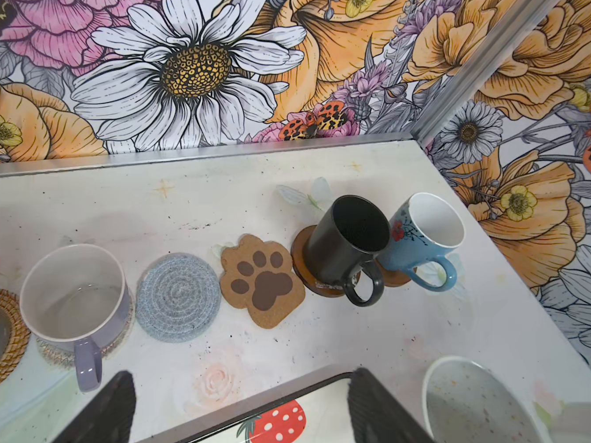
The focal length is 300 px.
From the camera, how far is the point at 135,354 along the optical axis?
312 millimetres

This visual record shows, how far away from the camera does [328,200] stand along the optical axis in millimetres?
549

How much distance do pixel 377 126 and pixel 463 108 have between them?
17.9 centimetres

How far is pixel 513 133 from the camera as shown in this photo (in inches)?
25.81

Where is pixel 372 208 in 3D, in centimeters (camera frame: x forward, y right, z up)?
(41.7, 9.8, 1.7)

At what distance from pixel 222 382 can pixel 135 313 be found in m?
0.13

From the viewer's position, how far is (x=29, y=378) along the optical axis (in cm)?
26.4

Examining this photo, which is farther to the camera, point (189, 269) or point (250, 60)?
point (250, 60)

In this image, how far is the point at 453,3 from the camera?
1.744 feet

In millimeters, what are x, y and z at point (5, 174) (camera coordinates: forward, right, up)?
(364, -419, 64)

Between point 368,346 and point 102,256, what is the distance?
352 millimetres

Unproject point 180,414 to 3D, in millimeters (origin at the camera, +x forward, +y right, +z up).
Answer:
(302, -124, -193)

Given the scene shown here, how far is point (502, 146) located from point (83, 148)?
78.6 cm

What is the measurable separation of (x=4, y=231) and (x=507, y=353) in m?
0.73

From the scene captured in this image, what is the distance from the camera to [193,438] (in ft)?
0.94

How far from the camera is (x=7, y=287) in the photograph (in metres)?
0.29

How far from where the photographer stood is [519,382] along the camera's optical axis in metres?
0.49

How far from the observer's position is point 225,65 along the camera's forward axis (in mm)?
426

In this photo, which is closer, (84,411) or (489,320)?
(84,411)

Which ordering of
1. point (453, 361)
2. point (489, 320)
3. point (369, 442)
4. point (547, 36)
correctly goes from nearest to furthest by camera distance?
point (369, 442) < point (453, 361) < point (489, 320) < point (547, 36)

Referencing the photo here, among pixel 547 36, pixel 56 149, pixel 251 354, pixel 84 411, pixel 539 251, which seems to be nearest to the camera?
pixel 84 411

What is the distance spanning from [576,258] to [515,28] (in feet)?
1.30

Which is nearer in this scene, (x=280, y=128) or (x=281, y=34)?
(x=281, y=34)
